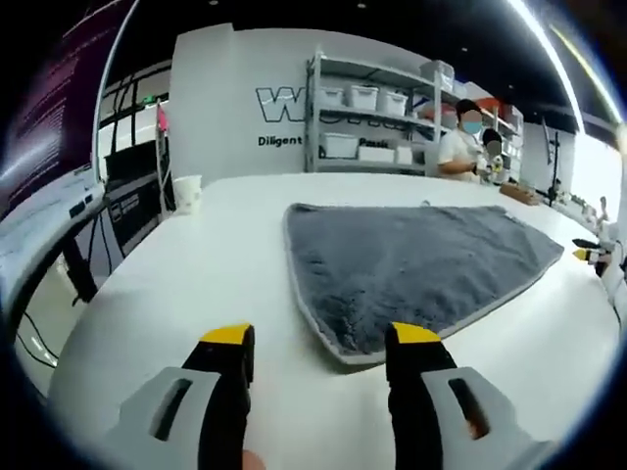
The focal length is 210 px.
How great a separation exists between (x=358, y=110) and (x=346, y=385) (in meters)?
2.155

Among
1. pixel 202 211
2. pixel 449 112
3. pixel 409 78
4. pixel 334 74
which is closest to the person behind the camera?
pixel 202 211

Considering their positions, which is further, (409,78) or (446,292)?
(409,78)

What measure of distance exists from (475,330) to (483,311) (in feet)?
0.105

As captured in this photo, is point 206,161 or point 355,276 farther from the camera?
point 206,161

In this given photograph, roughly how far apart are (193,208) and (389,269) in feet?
1.431

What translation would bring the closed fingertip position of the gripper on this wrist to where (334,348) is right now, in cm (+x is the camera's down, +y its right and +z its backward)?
(3.3, 1.5, -1.2)

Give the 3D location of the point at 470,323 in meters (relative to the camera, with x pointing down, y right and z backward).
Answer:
(0.090, 0.155, -0.154)

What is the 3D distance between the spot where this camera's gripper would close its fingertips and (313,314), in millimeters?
50

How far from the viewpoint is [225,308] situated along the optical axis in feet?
0.593

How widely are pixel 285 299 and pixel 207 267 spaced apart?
121 mm

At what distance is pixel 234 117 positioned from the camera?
2050mm

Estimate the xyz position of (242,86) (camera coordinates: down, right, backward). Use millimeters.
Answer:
(-1764, -899, -1905)

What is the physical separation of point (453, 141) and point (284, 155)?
1.895 m

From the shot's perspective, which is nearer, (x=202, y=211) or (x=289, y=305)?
(x=289, y=305)

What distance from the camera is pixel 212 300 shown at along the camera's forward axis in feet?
0.622

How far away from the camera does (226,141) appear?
215.2 cm

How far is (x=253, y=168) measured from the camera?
2.400m

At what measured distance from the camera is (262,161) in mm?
2389

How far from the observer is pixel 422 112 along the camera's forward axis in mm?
2428

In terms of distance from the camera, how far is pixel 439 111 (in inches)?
73.00

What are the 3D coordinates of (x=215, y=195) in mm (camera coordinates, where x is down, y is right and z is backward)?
(-121, -320, -585)

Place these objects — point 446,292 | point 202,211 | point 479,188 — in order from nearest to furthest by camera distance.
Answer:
point 446,292, point 202,211, point 479,188

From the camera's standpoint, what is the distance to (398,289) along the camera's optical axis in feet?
0.639

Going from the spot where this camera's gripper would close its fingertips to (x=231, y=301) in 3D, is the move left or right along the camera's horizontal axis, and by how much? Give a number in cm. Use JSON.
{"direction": "left", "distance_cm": 8.5}

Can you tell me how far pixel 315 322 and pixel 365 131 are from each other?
2.819 metres

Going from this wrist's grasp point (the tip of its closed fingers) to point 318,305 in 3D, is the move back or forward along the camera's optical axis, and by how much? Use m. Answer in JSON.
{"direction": "forward", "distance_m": 0.057}
